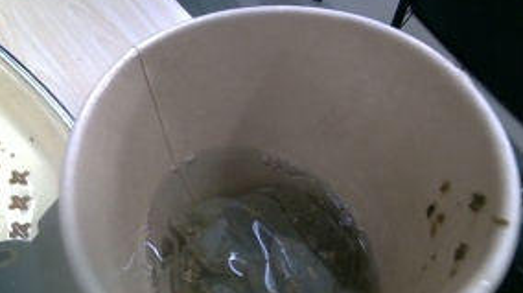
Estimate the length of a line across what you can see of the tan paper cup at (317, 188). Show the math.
Actual span ≈ 7.7 cm
Edges: (61, 188), (518, 188)
Span in pixels = 518 - 61 = 457 px
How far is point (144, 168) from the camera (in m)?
0.104
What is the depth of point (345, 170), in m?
0.128
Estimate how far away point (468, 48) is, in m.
0.718
